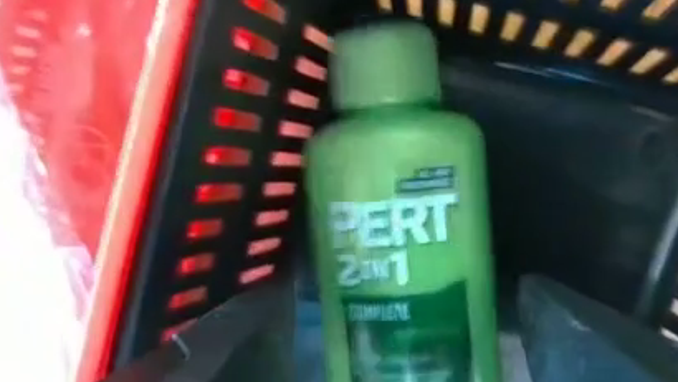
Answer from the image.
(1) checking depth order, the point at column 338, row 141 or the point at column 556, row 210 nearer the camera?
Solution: the point at column 338, row 141
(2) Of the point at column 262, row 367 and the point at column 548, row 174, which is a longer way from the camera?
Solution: the point at column 548, row 174
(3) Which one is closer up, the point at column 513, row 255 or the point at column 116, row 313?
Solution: the point at column 116, row 313
